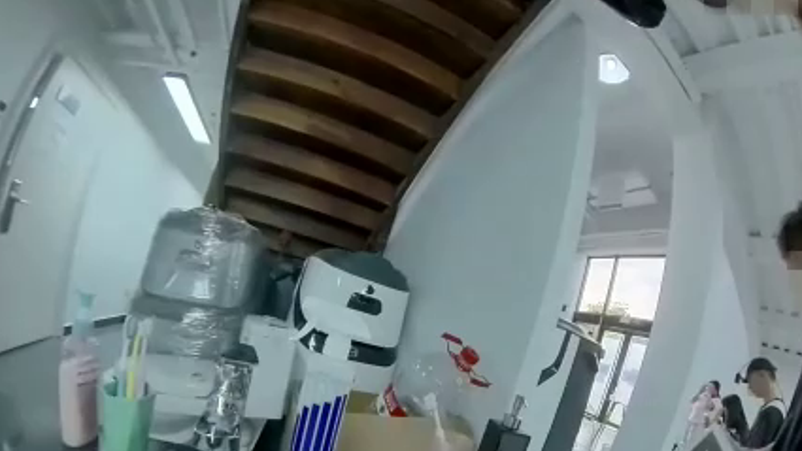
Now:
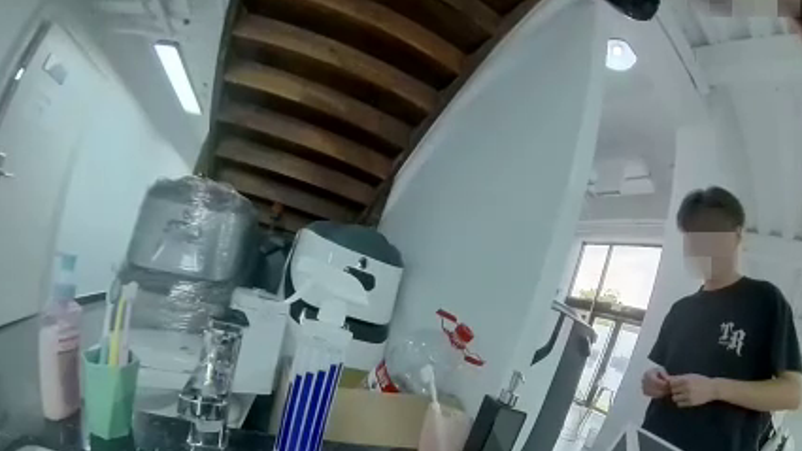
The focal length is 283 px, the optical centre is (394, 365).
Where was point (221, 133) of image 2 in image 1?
[230, 163]
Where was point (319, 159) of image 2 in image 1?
[326, 187]
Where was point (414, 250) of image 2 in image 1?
[419, 274]
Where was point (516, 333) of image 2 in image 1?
[521, 353]
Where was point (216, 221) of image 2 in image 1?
[226, 251]
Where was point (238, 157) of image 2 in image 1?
[247, 187]
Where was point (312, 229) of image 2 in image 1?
[320, 257]
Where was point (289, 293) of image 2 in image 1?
[298, 321]
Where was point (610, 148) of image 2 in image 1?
[608, 161]
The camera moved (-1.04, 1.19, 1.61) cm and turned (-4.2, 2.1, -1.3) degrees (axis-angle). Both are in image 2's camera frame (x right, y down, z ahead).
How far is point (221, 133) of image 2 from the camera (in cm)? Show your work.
Same point in image 1: (230, 163)
Lens distortion: too large to triangulate
Depth ≈ 144.1 cm
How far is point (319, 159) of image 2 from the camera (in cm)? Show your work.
Same point in image 1: (326, 187)
Lens distortion: too large to triangulate
Depth ≈ 171.1 cm
